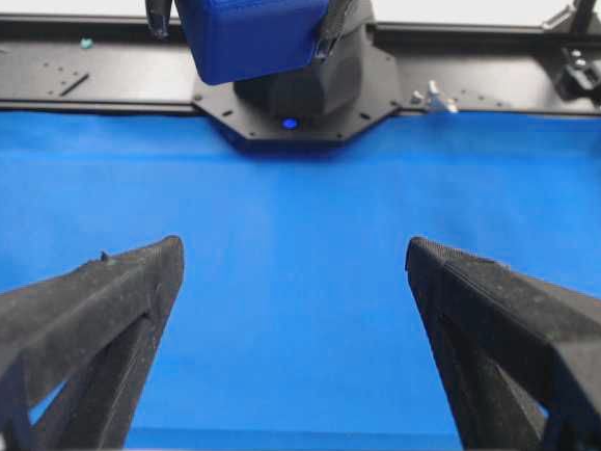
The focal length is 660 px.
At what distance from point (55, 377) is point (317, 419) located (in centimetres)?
34.3

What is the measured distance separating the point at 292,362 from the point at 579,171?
33.4cm

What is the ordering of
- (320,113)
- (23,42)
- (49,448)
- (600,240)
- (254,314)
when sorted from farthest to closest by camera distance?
1. (23,42)
2. (320,113)
3. (600,240)
4. (254,314)
5. (49,448)

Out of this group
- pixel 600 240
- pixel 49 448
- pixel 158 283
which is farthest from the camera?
pixel 600 240

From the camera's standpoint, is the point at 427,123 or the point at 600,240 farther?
the point at 427,123

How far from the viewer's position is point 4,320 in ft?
0.33

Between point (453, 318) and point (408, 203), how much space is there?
0.45m

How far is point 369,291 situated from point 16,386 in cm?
42.2

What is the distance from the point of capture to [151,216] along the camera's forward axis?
549mm

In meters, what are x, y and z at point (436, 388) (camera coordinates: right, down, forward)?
(0.091, 0.109, 0.443)

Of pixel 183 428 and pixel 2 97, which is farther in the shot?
pixel 2 97

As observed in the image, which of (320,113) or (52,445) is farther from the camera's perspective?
(320,113)

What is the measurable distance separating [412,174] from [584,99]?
23.8 centimetres

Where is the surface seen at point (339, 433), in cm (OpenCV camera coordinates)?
(2.5, 13.1, 41.7)

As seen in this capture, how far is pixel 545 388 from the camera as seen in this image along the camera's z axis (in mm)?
90

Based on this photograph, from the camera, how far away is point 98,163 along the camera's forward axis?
23.36 inches

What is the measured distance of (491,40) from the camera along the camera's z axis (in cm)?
76.3

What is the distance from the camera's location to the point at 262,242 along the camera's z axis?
0.53 metres

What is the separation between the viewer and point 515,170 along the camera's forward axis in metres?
0.60

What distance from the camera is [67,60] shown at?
0.72 meters

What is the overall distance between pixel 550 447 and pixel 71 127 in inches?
23.43

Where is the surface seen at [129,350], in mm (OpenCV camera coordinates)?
(-36, 26, 137)

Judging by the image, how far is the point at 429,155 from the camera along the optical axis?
0.61 metres
